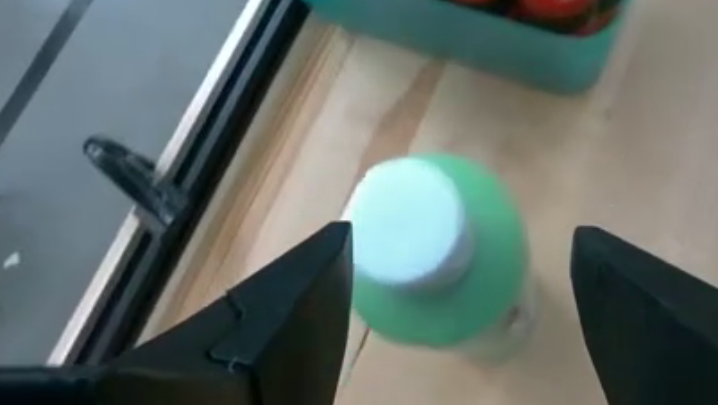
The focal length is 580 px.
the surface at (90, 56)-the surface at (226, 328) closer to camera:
the surface at (226, 328)
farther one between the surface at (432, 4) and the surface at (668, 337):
the surface at (432, 4)
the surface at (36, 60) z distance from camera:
1.64 metres
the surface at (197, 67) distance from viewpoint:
1.46 metres
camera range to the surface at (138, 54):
1.53 metres
